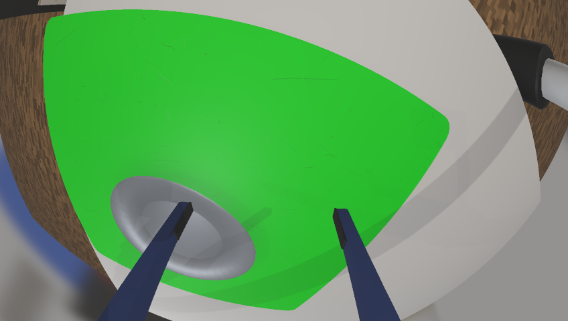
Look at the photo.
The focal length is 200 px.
Prompt: What's the camera depth reading for the plate at pixel (202, 237)? Give it in millimetres. A rough figure will do. Leave out the unit.
Response: 206

Prompt: distance from camera to pixel (75, 62)? Give it in millimetres. A rough figure will do. Leave out the unit.
Response: 103

Prompt: Give me the range from the camera to pixel (415, 0). Give it in millimetres. A rough figure will do. Leave out the unit.
Response: 92

Prompt: quick check: pixel (431, 249) or pixel (463, 103) closer to cam?
Response: pixel (463, 103)

Prompt: What's the camera depth reading for pixel (274, 188)? Give it in millimetres. A rough figure will do. Leave out the unit.
Response: 174

Prompt: i need the depth for pixel (429, 114)
Give it in millimetres. A rough figure will do. Leave out the unit.
Response: 138

Prompt: What is the depth value of pixel (479, 116)? Give it in millimetres. A rough figure will do. Leave out the unit.
Response: 135

